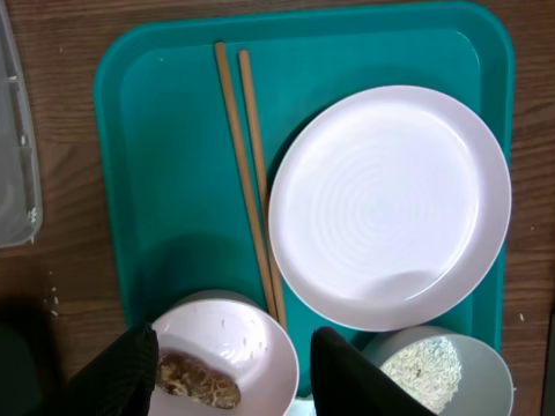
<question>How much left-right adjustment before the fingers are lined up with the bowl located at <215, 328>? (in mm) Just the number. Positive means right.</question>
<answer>-16</answer>
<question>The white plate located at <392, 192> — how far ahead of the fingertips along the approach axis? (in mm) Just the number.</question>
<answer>199</answer>
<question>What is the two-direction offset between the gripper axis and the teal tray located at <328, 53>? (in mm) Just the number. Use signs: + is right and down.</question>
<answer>[+68, -54]</answer>
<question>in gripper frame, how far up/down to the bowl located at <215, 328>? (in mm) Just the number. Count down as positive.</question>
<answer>+146</answer>
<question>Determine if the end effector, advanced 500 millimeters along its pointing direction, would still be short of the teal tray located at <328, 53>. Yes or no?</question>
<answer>No</answer>
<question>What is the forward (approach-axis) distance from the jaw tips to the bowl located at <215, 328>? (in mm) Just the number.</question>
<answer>157</answer>
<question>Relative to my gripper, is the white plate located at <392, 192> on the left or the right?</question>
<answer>right</answer>
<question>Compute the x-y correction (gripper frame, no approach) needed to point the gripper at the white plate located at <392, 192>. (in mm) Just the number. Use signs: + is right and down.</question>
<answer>[+122, +45]</answer>
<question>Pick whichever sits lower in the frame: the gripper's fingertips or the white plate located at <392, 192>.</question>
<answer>The gripper's fingertips</answer>
